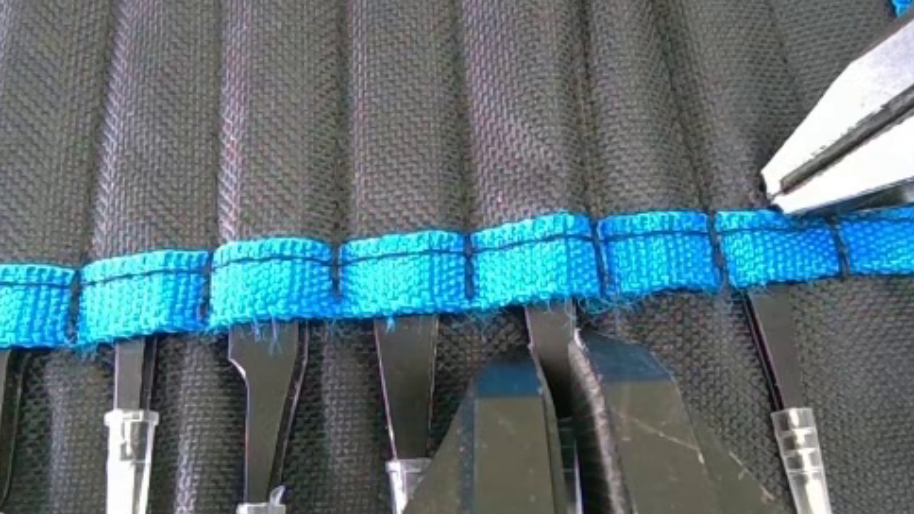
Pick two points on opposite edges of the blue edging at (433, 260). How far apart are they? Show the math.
True span ≈ 1.2 cm
Edges: (431, 231), (437, 311)
Apparent span = √((437 − 431)² + (311 − 231)²) = 80 px
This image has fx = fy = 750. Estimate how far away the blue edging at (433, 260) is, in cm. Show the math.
Depth = focal length × true span / apparent span = 750 × 1.2 / 80 = 11.2 cm
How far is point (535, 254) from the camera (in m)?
0.106
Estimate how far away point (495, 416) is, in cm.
7.3
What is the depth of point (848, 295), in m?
0.111
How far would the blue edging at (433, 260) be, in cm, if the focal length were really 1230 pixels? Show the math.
Depth = focal length × true span / apparent span = 1230 × 1.2 / 80 = 18.4 cm
